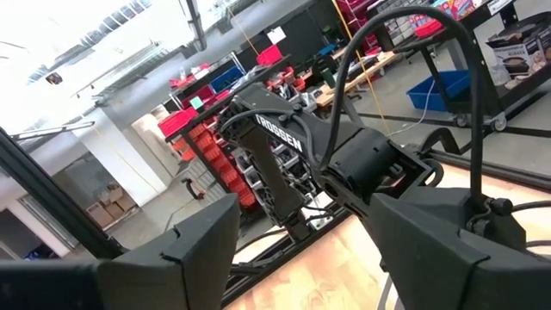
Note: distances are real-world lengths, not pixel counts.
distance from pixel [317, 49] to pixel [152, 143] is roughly 3.38 m
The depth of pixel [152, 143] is 5.07 m.
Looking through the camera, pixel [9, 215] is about 4.18 m away.
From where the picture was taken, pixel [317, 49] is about 4.77 m away.
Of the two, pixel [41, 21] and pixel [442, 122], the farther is pixel [41, 21].
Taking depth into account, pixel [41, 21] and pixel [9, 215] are 3.00 m apart.
